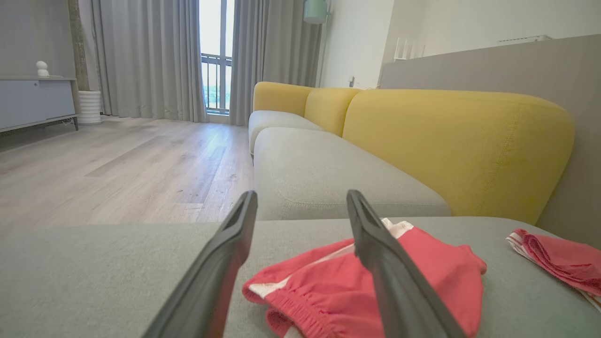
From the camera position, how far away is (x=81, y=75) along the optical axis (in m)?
2.356

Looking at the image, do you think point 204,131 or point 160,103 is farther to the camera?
point 160,103

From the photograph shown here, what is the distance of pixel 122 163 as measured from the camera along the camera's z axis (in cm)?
153.6

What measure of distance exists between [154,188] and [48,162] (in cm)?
83.6

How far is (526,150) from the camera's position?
610 mm

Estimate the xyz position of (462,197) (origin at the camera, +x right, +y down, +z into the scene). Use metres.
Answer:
(0.511, 0.059, 0.714)

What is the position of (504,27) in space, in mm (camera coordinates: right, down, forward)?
(1055, -787, 1123)

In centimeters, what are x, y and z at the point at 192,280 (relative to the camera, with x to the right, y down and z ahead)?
(-2.9, 2.7, 6.2)

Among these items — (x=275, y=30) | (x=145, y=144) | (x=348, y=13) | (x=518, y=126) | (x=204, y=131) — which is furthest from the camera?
(x=275, y=30)

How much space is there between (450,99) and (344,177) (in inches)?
20.35

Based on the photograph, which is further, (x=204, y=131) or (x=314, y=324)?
(x=204, y=131)

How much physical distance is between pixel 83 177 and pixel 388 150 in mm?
1671

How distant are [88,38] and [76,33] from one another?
1.413 ft

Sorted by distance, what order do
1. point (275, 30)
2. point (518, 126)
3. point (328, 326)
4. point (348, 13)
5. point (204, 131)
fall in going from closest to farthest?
point (328, 326)
point (518, 126)
point (348, 13)
point (204, 131)
point (275, 30)

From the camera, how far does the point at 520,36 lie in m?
1.048

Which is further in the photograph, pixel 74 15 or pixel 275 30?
pixel 275 30

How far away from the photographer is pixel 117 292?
0.230m

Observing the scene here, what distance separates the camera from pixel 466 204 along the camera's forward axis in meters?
0.705

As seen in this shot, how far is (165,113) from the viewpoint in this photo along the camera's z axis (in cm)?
324.1

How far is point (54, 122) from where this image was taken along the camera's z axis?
2.220m

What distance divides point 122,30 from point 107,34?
7.39 inches

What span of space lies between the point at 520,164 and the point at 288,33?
11.123ft

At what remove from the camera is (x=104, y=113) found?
9.907 ft
